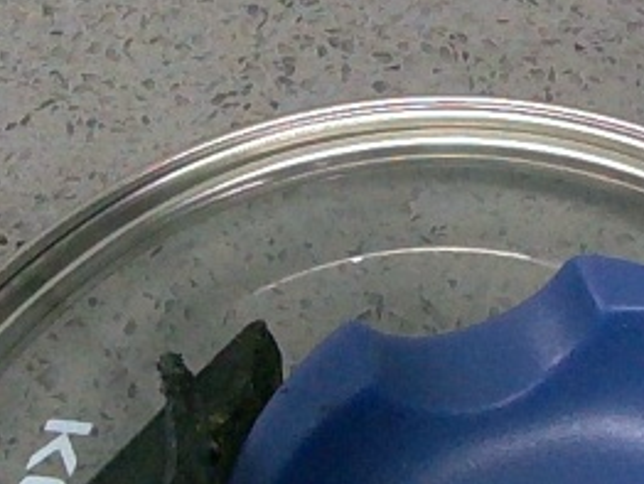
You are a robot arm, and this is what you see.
Let me know the depth of point [15, 50]. Use meters. Round it.
The image puts point [15, 50] at a depth of 0.19 m.
Which is the more distant of point [608, 335] and point [618, 18]?
Between point [608, 335] and point [618, 18], the greater distance from the camera belongs to point [618, 18].
Let me know whether point [126, 190] is farther from the camera than 0.08 m.
Yes
I'm trying to figure out how much farther back point [483, 195] is than point [561, 386]. Any idea? Use meters. Round it.
With point [561, 386] set to zero depth, point [483, 195] sits at 0.08 m.
Find the depth of point [608, 146]. Use meters. Round it.
From where the picture was taken, point [608, 146] is about 0.15 m away.
